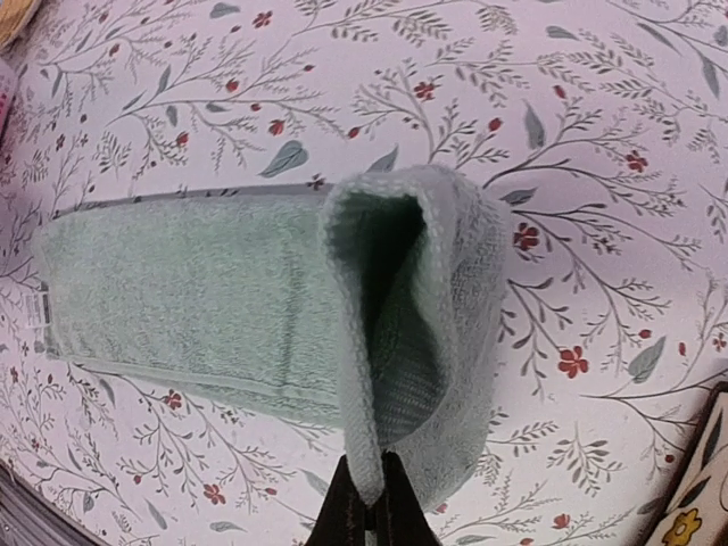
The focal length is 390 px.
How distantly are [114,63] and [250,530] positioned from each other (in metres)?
0.414

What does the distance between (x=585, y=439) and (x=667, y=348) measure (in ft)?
0.241

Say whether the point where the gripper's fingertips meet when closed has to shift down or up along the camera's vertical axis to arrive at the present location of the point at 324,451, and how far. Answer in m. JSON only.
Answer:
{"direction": "down", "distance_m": 0.056}

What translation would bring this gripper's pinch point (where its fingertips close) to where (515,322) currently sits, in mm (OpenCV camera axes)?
(80, -24, 106)

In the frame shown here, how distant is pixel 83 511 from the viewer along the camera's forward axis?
257 millimetres

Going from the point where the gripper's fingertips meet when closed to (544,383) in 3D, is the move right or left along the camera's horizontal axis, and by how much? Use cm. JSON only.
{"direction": "right", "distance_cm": 9.8}

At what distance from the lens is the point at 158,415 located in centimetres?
24.1

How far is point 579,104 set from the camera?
198 millimetres

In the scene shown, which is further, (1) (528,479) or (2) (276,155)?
(2) (276,155)

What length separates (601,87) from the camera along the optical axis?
19.5 cm

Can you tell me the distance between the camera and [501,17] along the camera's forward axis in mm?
211

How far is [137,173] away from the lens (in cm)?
25.8

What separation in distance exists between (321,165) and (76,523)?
0.421 m

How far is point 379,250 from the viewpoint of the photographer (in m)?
0.088

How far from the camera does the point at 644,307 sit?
0.184 metres

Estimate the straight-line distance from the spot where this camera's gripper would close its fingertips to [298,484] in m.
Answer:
0.156

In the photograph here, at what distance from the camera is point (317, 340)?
0.216m

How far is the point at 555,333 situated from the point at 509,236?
0.060 m

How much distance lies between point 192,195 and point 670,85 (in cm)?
33.8

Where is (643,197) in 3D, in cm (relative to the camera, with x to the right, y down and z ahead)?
(16.5, -4.4, 18.8)

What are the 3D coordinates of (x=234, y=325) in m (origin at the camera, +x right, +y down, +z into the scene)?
(-0.081, 0.034, 0.228)

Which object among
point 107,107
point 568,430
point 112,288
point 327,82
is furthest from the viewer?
point 107,107

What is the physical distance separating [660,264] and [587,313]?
5.8cm

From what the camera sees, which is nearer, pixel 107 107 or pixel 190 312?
pixel 190 312

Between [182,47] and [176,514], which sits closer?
[176,514]

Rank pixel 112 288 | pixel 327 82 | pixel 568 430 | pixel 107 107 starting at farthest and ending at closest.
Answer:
pixel 107 107
pixel 112 288
pixel 327 82
pixel 568 430

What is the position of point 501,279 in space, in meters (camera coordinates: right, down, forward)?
(0.072, 0.005, 0.199)
